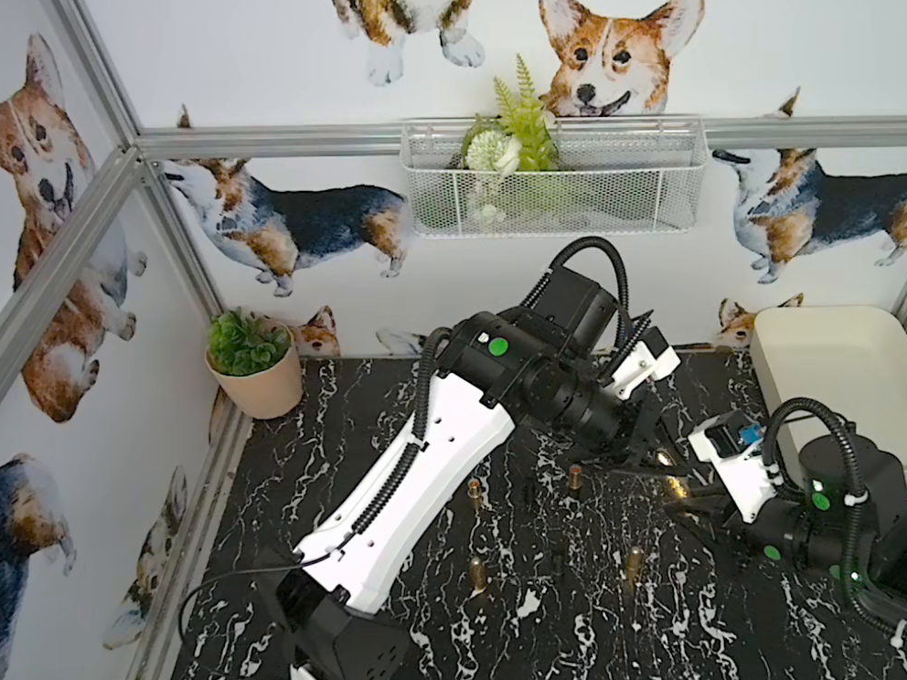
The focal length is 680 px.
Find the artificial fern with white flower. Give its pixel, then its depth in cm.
(517, 136), 83.2 cm
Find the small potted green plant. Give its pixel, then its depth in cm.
(255, 359), 105.2 cm
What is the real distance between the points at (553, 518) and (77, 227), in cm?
71.8
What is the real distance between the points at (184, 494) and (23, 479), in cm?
35.8
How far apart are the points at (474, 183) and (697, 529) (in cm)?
53.0
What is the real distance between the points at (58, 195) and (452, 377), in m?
0.618
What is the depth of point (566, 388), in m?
0.595
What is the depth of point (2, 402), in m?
0.666
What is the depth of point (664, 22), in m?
0.856
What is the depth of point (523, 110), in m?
0.815
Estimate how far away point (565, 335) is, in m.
0.564
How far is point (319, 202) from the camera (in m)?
1.037
